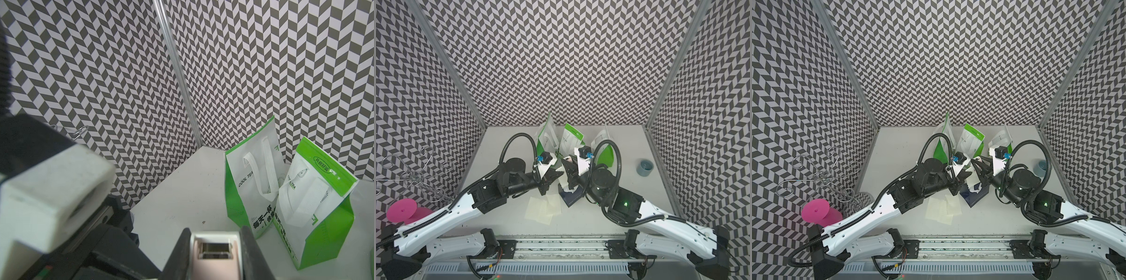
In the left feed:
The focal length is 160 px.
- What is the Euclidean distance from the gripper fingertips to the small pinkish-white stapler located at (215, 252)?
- Around 14mm.
